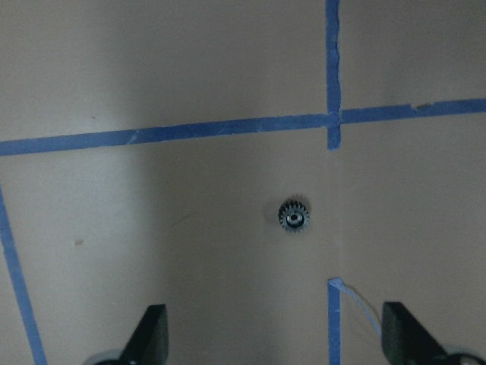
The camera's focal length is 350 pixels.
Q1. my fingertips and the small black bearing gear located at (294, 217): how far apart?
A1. ~4.3 inches

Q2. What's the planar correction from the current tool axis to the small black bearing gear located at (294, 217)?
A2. right 0.9 inches, up 0.8 inches

